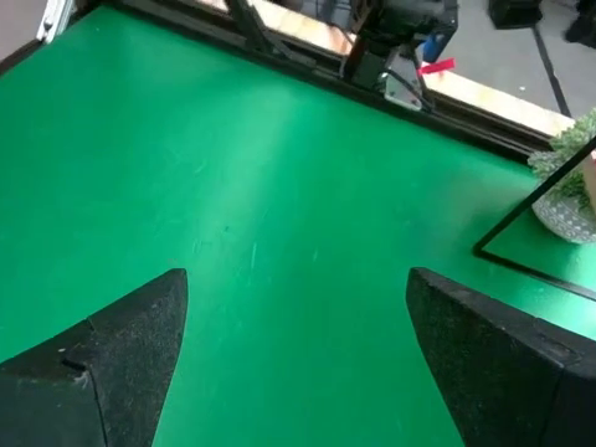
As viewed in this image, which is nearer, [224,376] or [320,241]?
[224,376]

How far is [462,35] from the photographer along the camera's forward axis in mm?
2975

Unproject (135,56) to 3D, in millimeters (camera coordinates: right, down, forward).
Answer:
(-197, -203, 475)

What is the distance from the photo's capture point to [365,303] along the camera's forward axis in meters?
0.356

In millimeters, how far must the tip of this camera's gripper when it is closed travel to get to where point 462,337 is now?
40

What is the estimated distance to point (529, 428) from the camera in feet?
0.228

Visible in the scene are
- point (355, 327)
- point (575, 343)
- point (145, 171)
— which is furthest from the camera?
point (145, 171)

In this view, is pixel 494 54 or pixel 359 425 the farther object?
pixel 494 54

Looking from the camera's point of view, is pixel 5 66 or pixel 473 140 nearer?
pixel 5 66

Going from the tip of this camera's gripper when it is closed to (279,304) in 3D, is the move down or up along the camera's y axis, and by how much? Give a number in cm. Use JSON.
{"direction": "down", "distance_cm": 4.8}

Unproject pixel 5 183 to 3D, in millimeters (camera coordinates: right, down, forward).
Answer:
(-248, -34, 323)

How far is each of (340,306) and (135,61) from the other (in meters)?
0.372

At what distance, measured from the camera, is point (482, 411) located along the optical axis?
0.081 m

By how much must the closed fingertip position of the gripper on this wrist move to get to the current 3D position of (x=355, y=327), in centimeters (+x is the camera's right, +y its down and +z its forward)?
(4.4, 6.8, 22.9)

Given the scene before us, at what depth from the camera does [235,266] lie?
0.340 m

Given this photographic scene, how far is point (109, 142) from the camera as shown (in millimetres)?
382

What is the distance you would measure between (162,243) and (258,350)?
11.9cm

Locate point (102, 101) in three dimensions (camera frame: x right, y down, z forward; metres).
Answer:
(-0.208, -0.130, 0.413)

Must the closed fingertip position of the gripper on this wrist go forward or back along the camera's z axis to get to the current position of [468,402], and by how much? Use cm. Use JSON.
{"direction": "back", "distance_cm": 2.5}

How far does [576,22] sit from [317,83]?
34.8 cm

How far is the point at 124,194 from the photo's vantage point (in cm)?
35.1

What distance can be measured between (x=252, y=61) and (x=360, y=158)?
0.202m

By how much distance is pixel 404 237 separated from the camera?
0.416m

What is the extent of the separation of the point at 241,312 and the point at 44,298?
14.5cm

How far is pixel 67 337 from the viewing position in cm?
6.5

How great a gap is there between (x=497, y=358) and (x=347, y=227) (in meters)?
0.327

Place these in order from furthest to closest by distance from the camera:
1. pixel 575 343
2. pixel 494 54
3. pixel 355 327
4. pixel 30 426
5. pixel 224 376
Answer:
pixel 494 54
pixel 355 327
pixel 224 376
pixel 575 343
pixel 30 426
